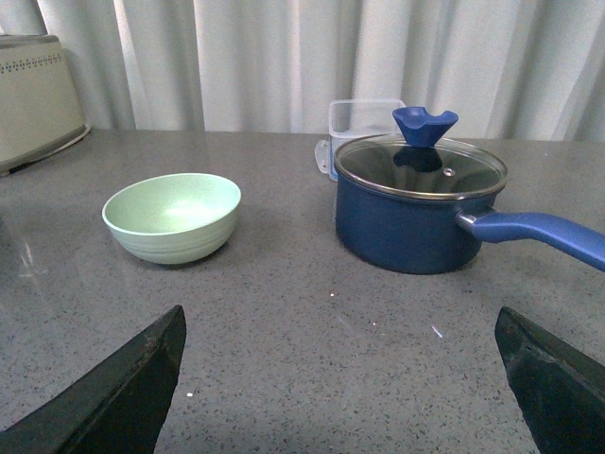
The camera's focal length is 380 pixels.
Input: Range to the point at (131,334) in cm? Answer in JSON.
Output: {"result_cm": 30.6}
Input: Range to the point at (258,332) in cm? Answer in JSON.
Output: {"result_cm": 30.8}
Input: Range to the point at (165,372) in cm? Answer in JSON.
Output: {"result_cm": 8.7}
